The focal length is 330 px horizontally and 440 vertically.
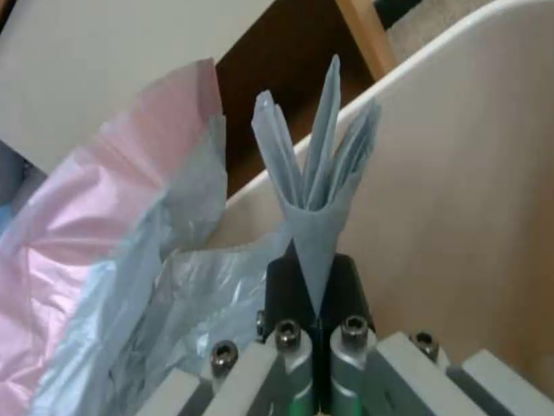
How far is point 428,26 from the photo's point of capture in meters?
0.618

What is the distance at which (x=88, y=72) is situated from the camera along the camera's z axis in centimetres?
35.4

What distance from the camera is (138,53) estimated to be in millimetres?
344

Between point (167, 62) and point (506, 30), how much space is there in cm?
30.4

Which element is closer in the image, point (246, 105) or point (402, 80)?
point (402, 80)

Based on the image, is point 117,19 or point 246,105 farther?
point 246,105

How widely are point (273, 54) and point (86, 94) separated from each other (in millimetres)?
407

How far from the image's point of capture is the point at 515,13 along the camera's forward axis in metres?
0.146

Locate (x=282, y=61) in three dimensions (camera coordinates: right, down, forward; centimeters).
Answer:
(1.1, -23.1, 69.5)

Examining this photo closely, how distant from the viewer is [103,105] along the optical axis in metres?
0.378

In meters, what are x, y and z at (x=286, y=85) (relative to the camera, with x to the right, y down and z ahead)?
(0.019, -0.192, 0.692)

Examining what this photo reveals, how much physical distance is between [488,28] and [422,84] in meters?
0.037

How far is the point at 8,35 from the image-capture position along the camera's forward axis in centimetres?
32.7

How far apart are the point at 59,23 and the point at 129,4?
2.84 inches

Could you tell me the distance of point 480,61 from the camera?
170 millimetres

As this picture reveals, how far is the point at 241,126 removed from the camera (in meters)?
0.749

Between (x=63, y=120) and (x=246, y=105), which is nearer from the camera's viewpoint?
(x=63, y=120)
